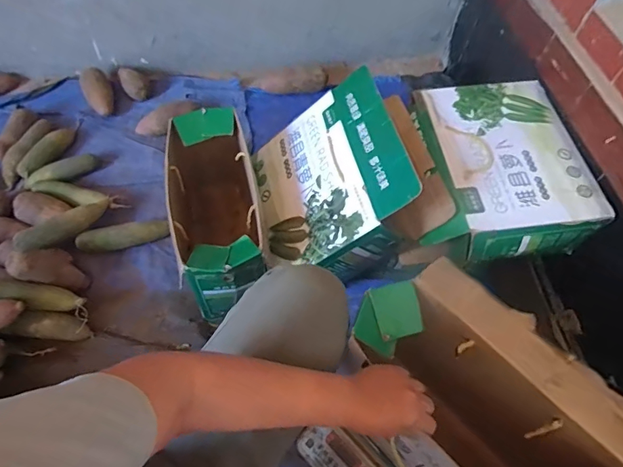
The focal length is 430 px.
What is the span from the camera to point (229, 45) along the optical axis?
4.097ft

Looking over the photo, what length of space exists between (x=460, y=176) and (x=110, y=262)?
746mm

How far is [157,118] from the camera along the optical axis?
1105mm

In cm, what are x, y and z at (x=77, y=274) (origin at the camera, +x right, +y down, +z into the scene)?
(-48.7, 8.5, 86.6)

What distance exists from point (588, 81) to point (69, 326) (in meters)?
1.06

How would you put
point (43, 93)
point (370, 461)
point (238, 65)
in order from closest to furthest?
1. point (370, 461)
2. point (43, 93)
3. point (238, 65)

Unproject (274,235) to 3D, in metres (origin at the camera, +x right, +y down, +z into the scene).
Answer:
(-0.077, 0.005, 0.889)

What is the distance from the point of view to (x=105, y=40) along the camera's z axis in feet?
3.75

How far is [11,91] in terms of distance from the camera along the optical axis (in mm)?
1115

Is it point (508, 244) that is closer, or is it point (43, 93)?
point (508, 244)

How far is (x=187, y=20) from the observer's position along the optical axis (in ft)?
3.86

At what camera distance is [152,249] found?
0.95 meters

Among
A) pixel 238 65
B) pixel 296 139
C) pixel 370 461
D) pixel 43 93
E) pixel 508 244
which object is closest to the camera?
pixel 370 461

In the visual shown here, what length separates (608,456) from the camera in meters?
0.53

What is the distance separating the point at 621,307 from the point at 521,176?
1.068ft

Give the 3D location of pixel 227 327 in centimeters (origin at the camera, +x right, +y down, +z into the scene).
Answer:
(-10.4, 11.6, 53.2)

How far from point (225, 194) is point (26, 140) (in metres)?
0.50

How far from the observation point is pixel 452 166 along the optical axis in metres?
0.86

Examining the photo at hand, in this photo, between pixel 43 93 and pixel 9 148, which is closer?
pixel 9 148

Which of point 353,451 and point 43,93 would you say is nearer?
point 353,451

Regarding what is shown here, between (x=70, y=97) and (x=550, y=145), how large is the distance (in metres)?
1.15

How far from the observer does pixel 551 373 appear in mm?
566

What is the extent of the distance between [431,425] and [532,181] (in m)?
0.52
